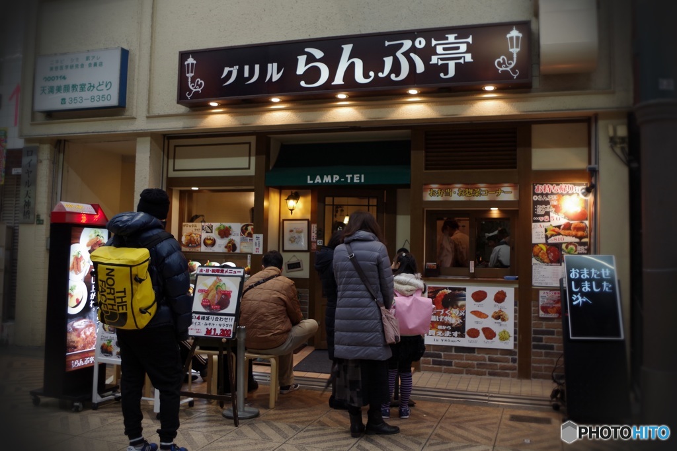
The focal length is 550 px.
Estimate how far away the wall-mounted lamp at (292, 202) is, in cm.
775.8
